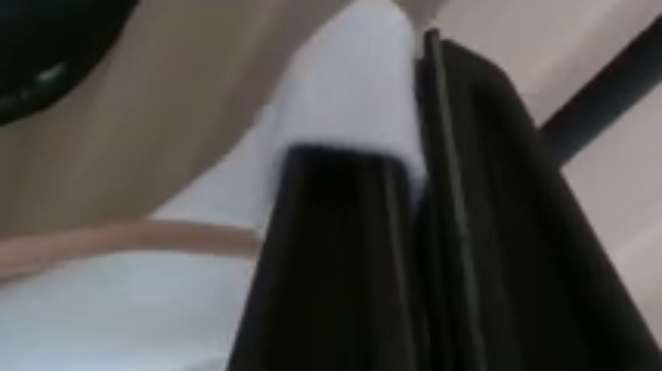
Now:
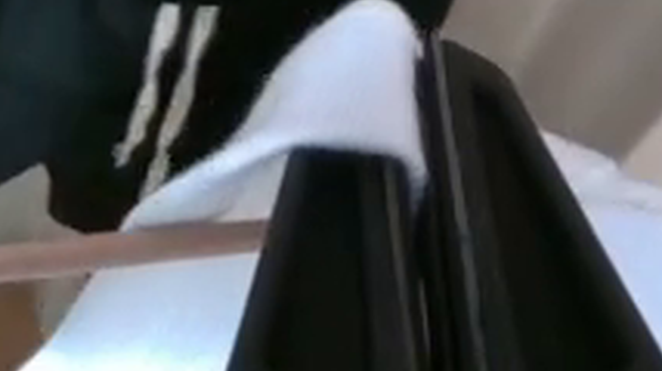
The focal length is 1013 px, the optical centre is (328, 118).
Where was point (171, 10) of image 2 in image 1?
out of view
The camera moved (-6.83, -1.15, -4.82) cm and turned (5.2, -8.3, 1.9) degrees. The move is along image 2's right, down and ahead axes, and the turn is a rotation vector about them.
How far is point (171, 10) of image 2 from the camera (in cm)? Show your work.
Match in image 1: out of view, so can't triangulate
Estimated depth ≈ 49.7 cm
